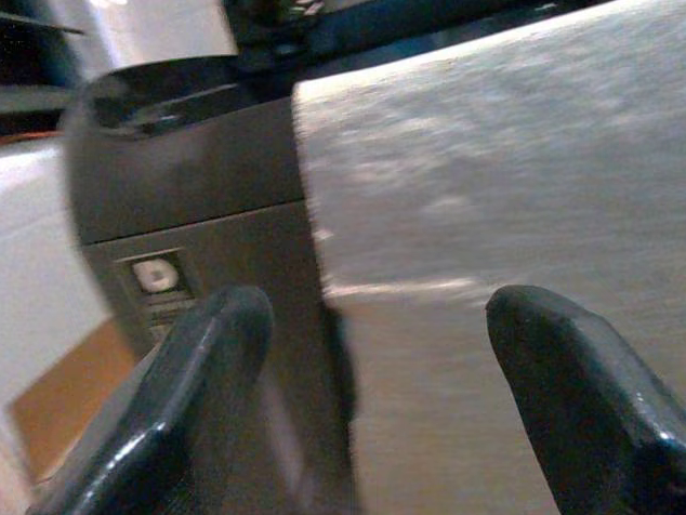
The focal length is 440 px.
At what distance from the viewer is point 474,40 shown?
0.19 m

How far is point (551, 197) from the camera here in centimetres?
20.0

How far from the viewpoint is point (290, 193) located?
22.8 centimetres

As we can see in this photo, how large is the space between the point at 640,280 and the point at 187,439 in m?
0.22

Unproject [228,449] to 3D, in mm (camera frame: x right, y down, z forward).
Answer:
(-20, 34, 78)

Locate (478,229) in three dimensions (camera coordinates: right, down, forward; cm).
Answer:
(6.4, -1.3, 20.8)

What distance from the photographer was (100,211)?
0.27 meters

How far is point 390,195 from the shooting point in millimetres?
207

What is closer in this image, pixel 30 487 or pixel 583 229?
pixel 583 229

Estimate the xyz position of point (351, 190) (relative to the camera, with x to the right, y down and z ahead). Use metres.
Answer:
(0.004, -0.031, 0.208)

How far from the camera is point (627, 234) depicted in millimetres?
203

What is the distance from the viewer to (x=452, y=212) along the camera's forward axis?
0.677 feet

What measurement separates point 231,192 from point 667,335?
0.24m

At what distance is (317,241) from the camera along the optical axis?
22.0cm

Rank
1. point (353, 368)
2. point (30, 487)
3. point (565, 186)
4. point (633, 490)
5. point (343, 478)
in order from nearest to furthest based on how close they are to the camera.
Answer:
point (633, 490)
point (565, 186)
point (353, 368)
point (343, 478)
point (30, 487)

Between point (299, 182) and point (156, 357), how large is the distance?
0.17 meters

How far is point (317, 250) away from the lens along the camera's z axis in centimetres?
23.2

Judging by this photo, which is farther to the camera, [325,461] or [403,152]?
[325,461]

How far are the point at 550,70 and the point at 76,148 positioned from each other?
0.27 metres

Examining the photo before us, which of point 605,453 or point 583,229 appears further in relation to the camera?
point 583,229

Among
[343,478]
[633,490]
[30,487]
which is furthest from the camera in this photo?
[30,487]

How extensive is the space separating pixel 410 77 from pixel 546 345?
149 mm

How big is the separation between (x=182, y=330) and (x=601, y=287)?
206mm
